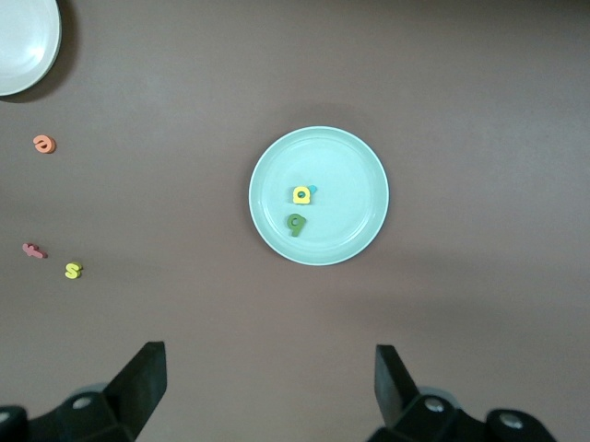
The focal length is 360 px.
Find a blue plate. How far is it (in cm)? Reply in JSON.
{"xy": [326, 158], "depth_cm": 51.5}
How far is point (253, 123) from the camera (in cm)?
51.8
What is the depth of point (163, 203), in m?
0.54
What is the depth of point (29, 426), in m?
0.10
